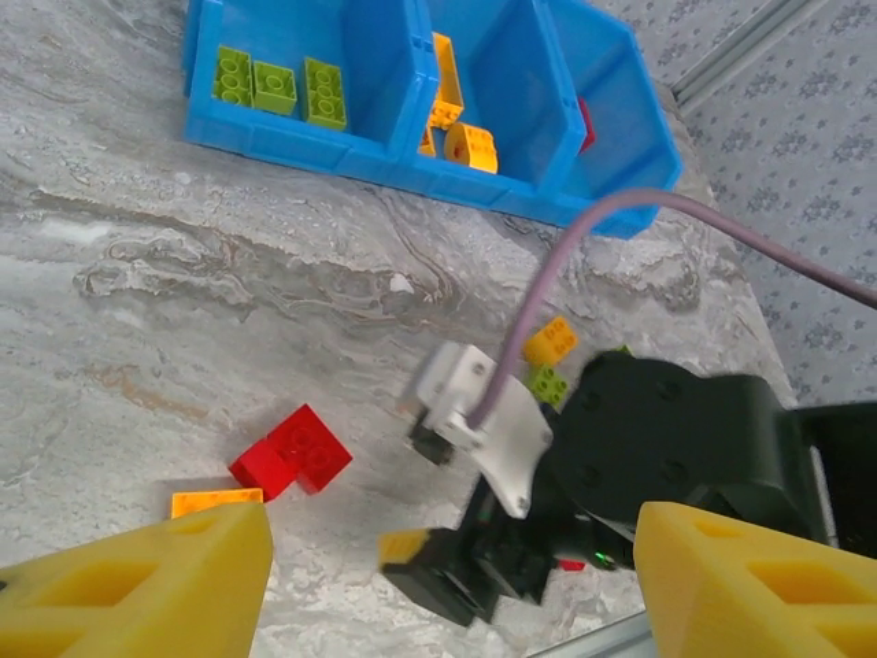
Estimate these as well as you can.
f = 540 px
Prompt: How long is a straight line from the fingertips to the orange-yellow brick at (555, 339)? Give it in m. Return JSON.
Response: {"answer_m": 0.414}

